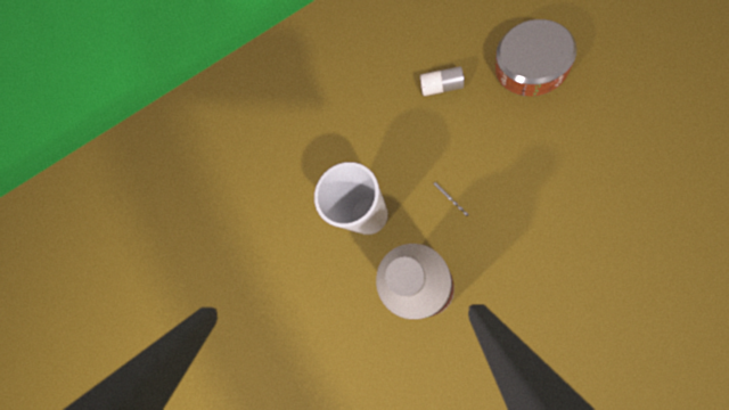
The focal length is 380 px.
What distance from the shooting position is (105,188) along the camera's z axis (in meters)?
0.593

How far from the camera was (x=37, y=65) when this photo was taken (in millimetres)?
1799

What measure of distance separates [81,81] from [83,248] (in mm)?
1522

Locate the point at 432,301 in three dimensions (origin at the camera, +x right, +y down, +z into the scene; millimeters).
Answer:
(56, 80, 317)

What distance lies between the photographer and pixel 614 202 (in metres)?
0.404

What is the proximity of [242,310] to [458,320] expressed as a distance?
0.266 meters

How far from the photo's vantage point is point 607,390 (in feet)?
1.194

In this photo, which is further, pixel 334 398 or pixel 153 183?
pixel 153 183

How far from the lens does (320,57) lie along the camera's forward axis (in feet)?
1.808

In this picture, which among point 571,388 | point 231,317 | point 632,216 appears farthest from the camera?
point 231,317

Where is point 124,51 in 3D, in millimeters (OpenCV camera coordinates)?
(-1048, -670, 1666)

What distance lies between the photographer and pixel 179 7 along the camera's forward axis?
1649 mm

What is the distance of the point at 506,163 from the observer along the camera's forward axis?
0.444 meters

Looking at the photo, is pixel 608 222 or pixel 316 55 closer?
pixel 608 222

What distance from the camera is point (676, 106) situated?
41.2cm

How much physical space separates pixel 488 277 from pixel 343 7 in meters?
0.433

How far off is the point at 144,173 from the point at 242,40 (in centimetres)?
111.5
